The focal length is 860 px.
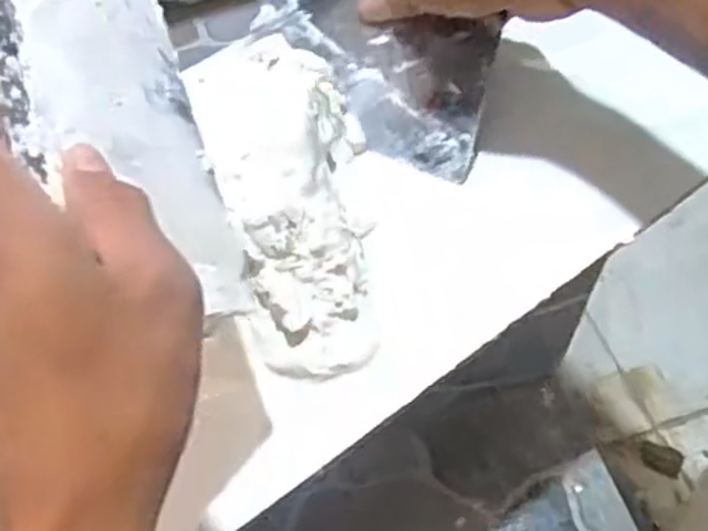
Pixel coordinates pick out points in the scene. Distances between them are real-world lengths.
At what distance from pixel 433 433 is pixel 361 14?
25.0cm

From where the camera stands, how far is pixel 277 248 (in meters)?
0.375

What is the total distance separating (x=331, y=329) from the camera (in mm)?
385

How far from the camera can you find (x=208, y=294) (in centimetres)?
30.2

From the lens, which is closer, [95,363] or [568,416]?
[95,363]

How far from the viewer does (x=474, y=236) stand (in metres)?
0.420

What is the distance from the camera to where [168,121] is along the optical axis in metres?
0.323

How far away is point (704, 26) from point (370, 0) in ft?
0.583

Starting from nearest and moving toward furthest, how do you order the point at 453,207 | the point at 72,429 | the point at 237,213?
the point at 72,429
the point at 237,213
the point at 453,207

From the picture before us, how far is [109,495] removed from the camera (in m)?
0.217

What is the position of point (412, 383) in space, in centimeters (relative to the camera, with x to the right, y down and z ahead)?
(2.4, 5.0, 37.8)

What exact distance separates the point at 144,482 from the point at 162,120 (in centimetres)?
14.9

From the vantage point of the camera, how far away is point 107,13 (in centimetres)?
32.2

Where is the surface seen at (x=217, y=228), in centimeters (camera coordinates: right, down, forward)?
(-5.1, -1.4, 31.8)

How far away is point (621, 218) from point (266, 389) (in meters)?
0.188

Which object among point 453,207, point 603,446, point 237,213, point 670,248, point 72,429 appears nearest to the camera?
point 72,429

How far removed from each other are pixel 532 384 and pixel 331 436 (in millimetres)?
207

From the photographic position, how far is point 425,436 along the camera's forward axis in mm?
527

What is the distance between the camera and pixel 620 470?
0.773m

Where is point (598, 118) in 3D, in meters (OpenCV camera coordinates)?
(0.128, -0.078, 0.457)

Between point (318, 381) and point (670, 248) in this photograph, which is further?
point (670, 248)

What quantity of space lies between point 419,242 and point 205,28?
21.0 centimetres

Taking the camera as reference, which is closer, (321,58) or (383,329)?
(383,329)
